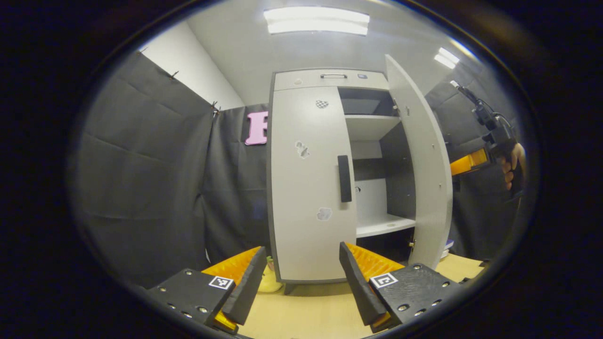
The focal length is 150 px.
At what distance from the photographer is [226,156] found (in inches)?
42.63

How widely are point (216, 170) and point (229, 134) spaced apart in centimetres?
35.1

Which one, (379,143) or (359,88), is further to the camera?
(379,143)

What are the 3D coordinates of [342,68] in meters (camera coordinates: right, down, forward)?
(0.198, -0.558, 0.534)

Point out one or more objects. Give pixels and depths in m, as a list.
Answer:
- shoe cabinet [311, 188]: 0.455 m

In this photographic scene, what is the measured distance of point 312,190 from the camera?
1.487 ft

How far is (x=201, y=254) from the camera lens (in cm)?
77.9

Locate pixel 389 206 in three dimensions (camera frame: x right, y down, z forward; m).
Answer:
(0.451, 0.199, 0.649)

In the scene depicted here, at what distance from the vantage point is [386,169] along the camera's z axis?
26.68 inches

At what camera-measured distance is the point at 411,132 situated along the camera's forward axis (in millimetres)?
416

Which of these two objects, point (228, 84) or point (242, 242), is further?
point (228, 84)

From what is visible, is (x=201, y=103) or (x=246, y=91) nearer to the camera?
(x=201, y=103)

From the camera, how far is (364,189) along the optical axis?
0.72 m

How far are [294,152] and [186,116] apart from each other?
974 millimetres

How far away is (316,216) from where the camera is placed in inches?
17.29

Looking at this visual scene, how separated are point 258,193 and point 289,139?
693mm

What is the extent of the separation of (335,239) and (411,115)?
55.1cm

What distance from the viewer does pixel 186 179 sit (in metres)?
0.82
